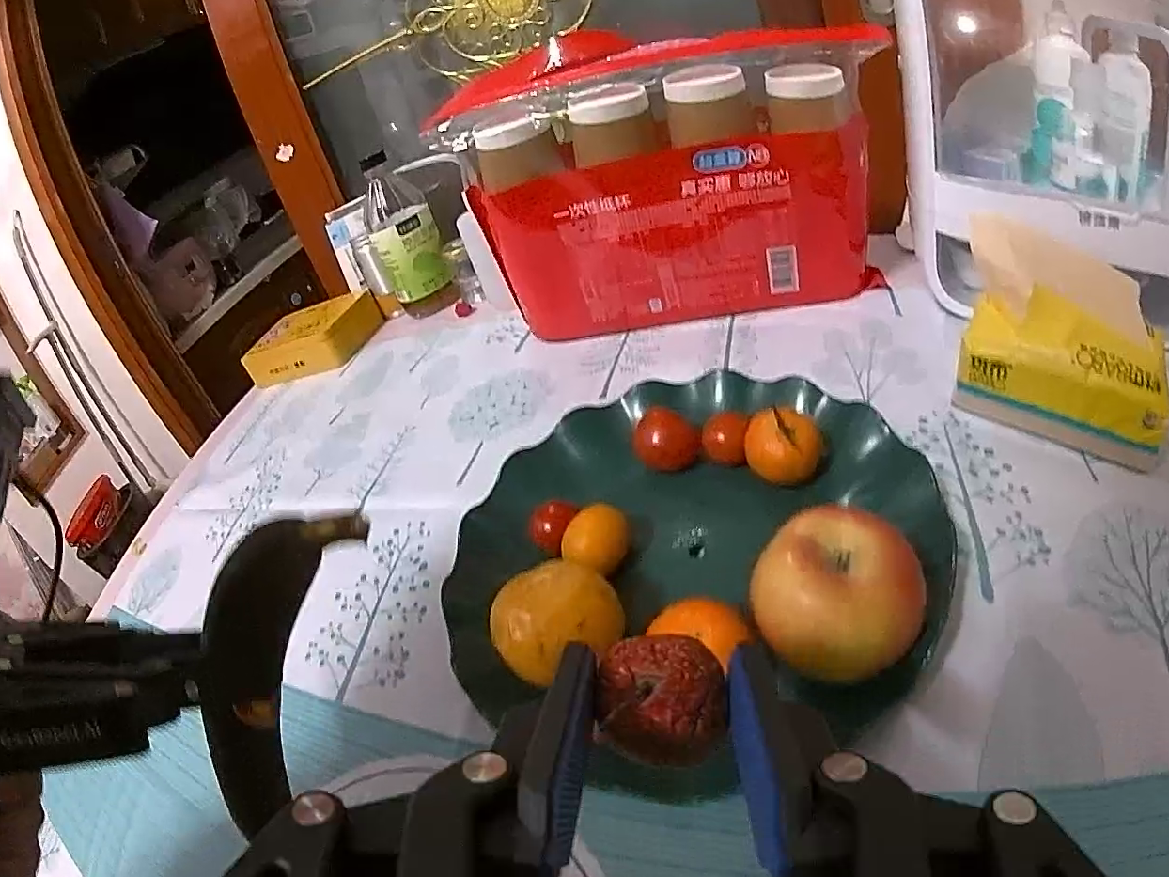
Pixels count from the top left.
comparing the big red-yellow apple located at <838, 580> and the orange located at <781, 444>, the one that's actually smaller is the orange.
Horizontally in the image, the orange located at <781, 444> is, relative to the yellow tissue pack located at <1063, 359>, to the left.
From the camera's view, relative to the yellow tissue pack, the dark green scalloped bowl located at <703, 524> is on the left.
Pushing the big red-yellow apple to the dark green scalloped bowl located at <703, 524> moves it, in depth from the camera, farther
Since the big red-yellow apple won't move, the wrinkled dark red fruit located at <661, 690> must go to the right in the image to meet it.
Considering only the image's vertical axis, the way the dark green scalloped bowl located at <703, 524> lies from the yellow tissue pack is down.
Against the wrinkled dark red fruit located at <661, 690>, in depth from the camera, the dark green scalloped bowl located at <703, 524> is farther.
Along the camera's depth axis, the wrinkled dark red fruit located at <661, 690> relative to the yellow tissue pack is closer.
